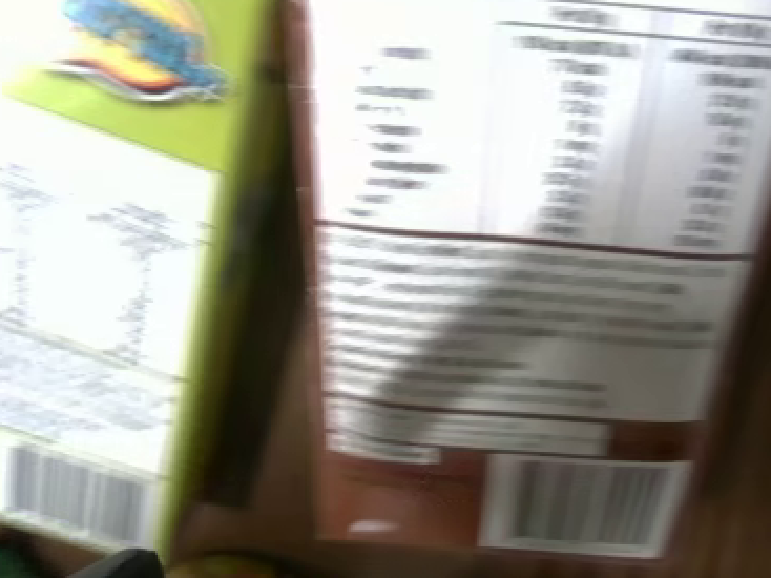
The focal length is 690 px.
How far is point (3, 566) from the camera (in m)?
0.19
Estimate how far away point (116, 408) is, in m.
0.14
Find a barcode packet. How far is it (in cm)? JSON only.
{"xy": [545, 112], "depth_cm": 9.8}
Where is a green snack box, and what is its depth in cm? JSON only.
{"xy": [45, 135], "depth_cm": 10.9}
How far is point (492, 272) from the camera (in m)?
0.11
